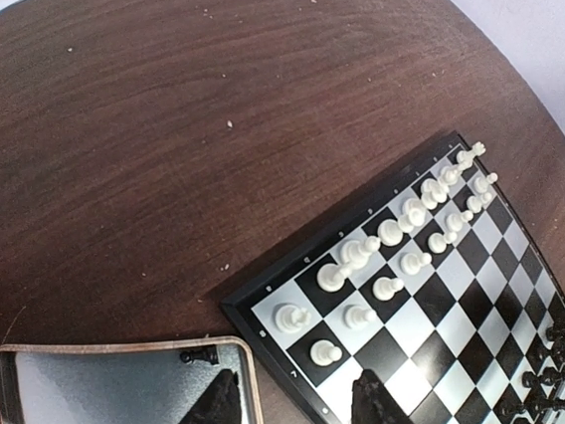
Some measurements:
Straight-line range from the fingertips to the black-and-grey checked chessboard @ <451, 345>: 17.9 cm.
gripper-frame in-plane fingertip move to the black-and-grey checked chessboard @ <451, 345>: Right: 11.6 cm, then down: 9.6 cm.
